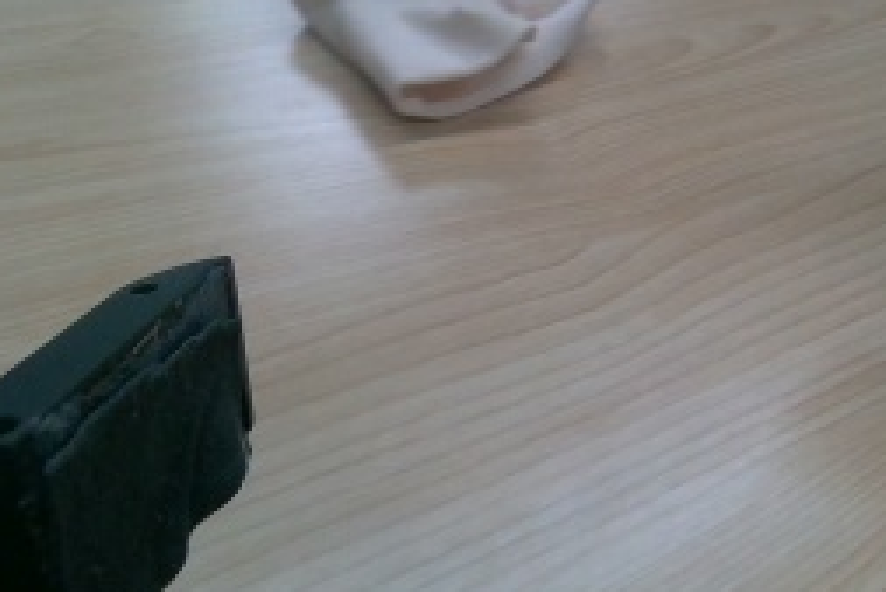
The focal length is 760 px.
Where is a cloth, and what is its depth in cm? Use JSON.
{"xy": [457, 36], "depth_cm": 25.3}
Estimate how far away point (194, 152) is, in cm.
23.2
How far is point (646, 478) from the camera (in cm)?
17.9
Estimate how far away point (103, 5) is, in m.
0.28
